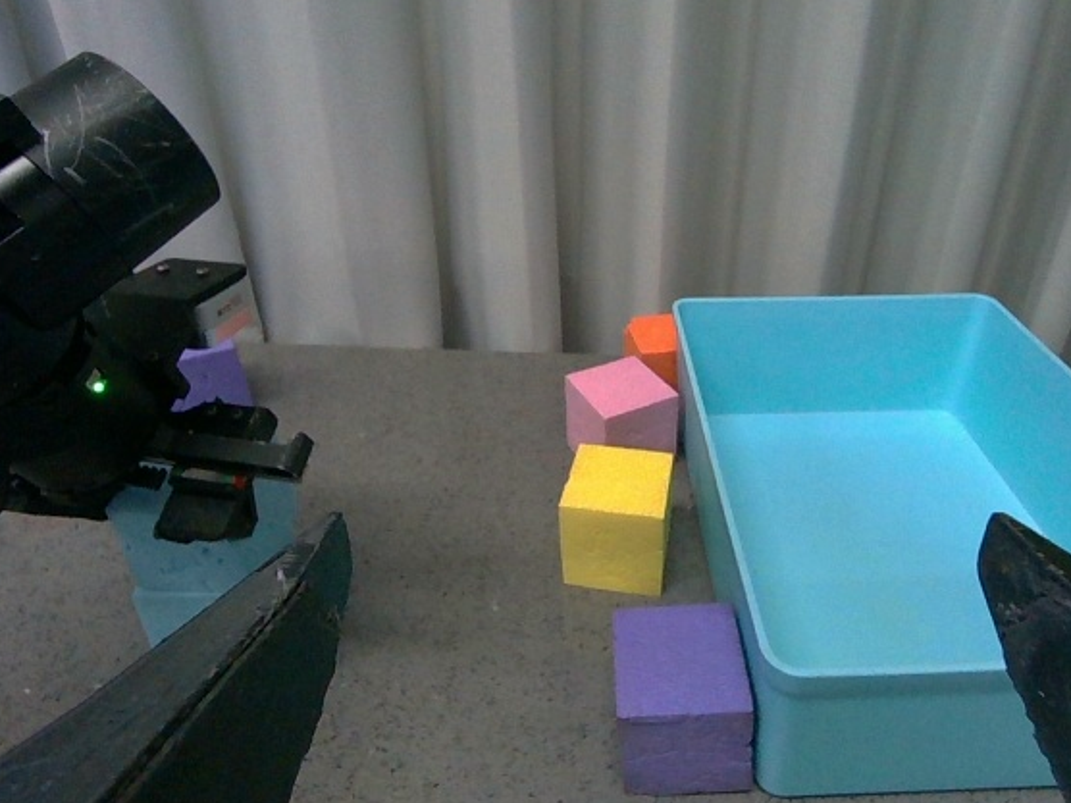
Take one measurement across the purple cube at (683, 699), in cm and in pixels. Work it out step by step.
Real size ≈ 5.7 cm
Edges: (616, 703), (749, 696)
Apparent size = √((749 - 616)² + (703 - 696)²) = 133 px
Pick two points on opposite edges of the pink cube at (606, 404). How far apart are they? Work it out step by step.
Real size ≈ 7.7 cm
Edges: (567, 404), (677, 404)
Apparent size = 677 - 567 = 110 px
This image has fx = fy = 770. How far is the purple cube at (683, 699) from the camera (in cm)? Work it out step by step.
Distance from the camera = focal length × real size / apparent size = 770 × 5.7 / 133 = 33.0 cm
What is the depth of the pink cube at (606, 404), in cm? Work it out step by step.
Distance from the camera = focal length × real size / apparent size = 770 × 7.7 / 110 = 53.9 cm
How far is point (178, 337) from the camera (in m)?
0.308
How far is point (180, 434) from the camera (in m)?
0.311
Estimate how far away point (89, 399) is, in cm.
27.3
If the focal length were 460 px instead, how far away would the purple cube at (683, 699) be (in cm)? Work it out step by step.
Distance from the camera = focal length × real size / apparent size = 460 × 5.7 / 133 = 19.7 cm
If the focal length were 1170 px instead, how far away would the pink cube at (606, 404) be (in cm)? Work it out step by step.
Distance from the camera = focal length × real size / apparent size = 1170 × 7.7 / 110 = 81.9 cm
